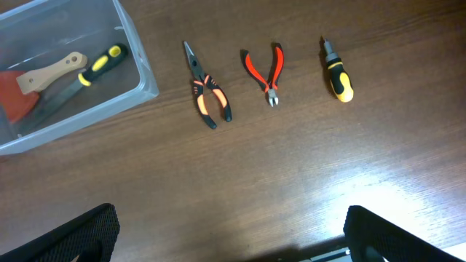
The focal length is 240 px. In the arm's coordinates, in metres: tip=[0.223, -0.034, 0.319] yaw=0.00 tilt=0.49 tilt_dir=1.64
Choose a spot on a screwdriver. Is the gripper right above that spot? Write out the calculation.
Screwdriver: at (340, 82)
Going straight down, the gripper lands at: (238, 160)
Error right in the picture ≈ 0.173 m
Error up in the picture ≈ 0.135 m
Picture right, in the arm's axes = (cos(yaw), sin(yaw)) = (cos(0.00), sin(0.00)) = (1.000, 0.000)
Picture up, in the arm's axes = (-sin(yaw), cos(yaw)) = (0.000, 1.000)
Move = error right × picture right + error up × picture up = 0.173 × (1.000, 0.000) + 0.135 × (0.000, 1.000) = (0.173, 0.135) m
Target = tip + move = (0.223, -0.034) + (0.173, 0.135) = (0.396, 0.101) m
Distance to move = √(0.173² + 0.135²) = 0.219 m
Lined up (within 0.02 m)? 0.219 ≥ 0.02, so no
